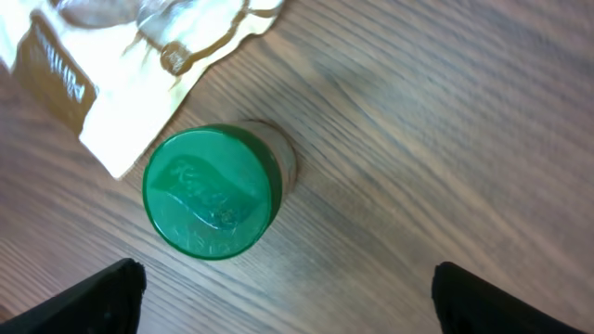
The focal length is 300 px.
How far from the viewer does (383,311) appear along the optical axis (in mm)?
228

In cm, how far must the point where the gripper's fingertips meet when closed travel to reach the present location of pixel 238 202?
5.4

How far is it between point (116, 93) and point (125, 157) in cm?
5.0

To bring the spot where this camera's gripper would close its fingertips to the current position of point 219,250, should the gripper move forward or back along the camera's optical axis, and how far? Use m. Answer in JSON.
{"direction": "forward", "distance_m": 0.048}

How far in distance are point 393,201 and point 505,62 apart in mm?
114

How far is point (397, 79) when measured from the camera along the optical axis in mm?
200

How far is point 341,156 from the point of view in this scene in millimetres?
213

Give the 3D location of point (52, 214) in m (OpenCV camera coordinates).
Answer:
(-0.210, 0.043, 0.258)

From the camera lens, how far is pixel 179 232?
144mm

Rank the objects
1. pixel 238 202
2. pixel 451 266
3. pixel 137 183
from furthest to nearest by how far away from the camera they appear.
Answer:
1. pixel 137 183
2. pixel 238 202
3. pixel 451 266

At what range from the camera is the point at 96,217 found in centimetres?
25.2

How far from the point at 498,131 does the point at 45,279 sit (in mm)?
390

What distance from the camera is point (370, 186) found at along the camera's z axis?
8.42 inches

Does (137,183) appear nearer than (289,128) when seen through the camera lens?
No

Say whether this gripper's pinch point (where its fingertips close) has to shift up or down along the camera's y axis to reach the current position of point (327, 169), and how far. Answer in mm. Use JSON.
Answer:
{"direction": "up", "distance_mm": 32}

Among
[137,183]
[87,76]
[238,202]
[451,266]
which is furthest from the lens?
[137,183]

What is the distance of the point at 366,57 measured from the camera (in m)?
0.200

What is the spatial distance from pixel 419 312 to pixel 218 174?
0.187 metres

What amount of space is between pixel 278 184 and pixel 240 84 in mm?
99

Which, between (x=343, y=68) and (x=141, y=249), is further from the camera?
(x=141, y=249)

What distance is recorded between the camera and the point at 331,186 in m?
0.218

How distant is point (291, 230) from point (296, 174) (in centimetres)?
4.3

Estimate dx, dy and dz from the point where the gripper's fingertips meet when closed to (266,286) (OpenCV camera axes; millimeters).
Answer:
(-22, 61, 144)

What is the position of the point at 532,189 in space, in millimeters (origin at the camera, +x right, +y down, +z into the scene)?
(158, 16, 199)

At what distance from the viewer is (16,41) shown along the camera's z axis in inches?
8.50

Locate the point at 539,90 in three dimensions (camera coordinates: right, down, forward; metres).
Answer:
(0.155, -0.048, 0.189)

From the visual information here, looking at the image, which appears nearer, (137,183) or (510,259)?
(510,259)
